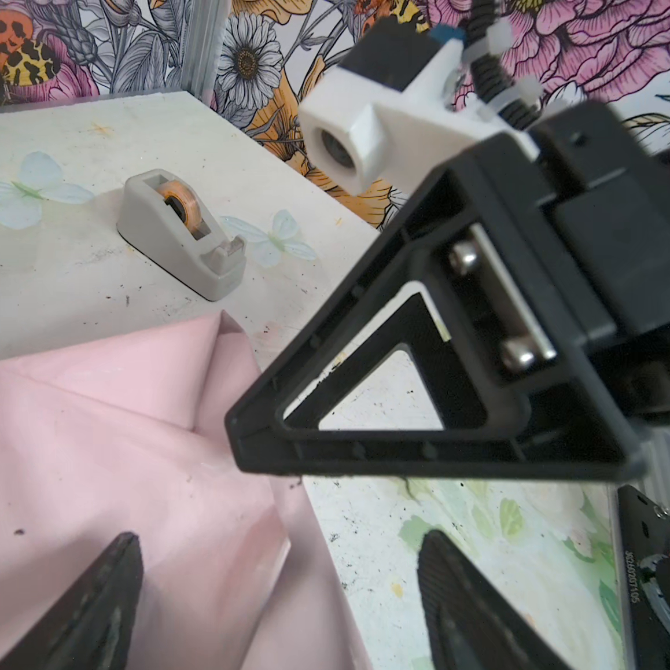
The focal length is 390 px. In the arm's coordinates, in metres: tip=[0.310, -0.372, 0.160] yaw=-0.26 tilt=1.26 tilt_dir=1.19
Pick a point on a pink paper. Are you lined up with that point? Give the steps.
Pink paper: pixel (106, 456)
Spot straight below the gripper: (179, 654)
Gap right in the image ≈ -0.045 m
Gap up in the image ≈ 0.023 m
Image right, in the arm's axes = (cos(yaw), sin(yaw)) = (cos(-0.26), sin(-0.26)) = (0.966, -0.257)
Image up, in the arm's axes = (-sin(yaw), cos(yaw)) = (0.257, 0.966)
Move = gap right * image right + gap up * image up = -0.045 * (0.966, -0.257) + 0.023 * (0.257, 0.966) = (-0.038, 0.034) m
Goal = tip + move = (0.310, -0.372) + (-0.038, 0.034) = (0.272, -0.338) m
Length of the move = sqrt((-0.038)^2 + 0.034^2) = 0.051 m
Lined up (within 0.02 m)? 0.051 >= 0.02, so no
